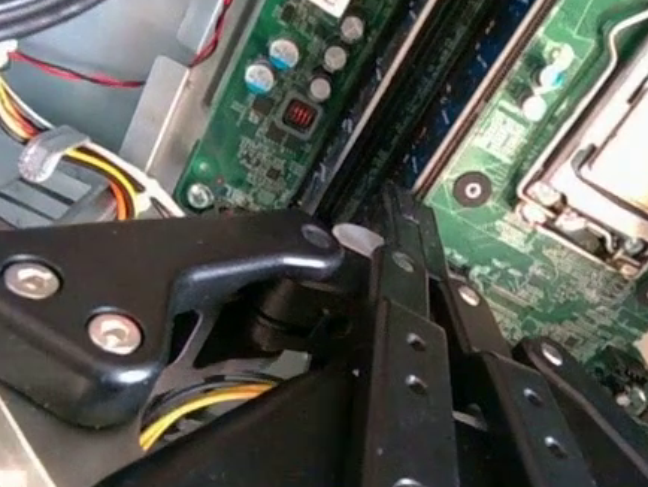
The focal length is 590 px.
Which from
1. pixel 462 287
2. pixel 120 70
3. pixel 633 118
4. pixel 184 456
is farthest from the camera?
pixel 120 70

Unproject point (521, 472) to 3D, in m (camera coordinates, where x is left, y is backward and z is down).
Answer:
(-0.027, -0.079, 0.031)

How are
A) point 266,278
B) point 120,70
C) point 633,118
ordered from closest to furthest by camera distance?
point 266,278, point 633,118, point 120,70

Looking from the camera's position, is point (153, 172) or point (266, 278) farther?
point (153, 172)

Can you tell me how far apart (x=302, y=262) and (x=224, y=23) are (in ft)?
0.317

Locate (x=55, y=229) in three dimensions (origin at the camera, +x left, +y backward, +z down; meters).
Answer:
(0.039, -0.087, -0.002)

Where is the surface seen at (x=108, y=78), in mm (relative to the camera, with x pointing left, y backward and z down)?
(67, -189, -51)

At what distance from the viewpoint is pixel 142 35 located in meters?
0.184

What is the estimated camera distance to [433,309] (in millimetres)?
126

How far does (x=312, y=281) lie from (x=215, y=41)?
9.6 cm

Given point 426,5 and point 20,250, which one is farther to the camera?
point 426,5

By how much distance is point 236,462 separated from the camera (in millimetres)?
69

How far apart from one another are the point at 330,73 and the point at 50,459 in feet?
0.403

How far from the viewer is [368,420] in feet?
0.244

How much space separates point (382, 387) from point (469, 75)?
10.8 cm

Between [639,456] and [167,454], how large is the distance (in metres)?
0.078

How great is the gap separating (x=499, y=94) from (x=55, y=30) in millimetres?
135

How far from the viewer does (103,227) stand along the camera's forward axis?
9.2 centimetres

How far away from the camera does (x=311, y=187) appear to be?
0.167 meters

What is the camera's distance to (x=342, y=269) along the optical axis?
12.1cm

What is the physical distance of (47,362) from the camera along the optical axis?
2.77 inches

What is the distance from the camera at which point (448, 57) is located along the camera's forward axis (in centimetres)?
16.3

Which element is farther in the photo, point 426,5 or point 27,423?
point 426,5
